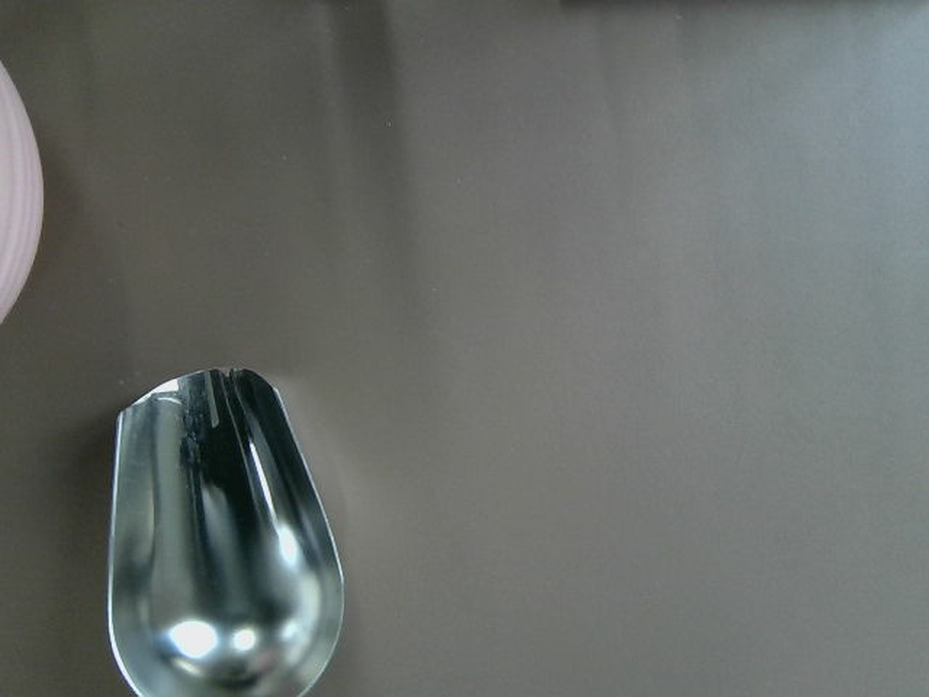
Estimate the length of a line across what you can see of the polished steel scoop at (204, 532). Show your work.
Actual span ≈ 9.2 cm
Edge pixels: (109, 532), (330, 532)
Apparent span = 330 - 109 = 221 px
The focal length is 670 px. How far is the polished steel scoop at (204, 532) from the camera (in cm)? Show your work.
Depth = focal length × actual span / apparent span = 670 × 9.2 / 221 = 27.9 cm
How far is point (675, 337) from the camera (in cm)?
32.7
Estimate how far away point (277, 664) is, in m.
0.294
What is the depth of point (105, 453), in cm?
31.0
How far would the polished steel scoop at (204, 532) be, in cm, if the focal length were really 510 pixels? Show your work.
Depth = focal length × actual span / apparent span = 510 × 9.2 / 221 = 21.2 cm
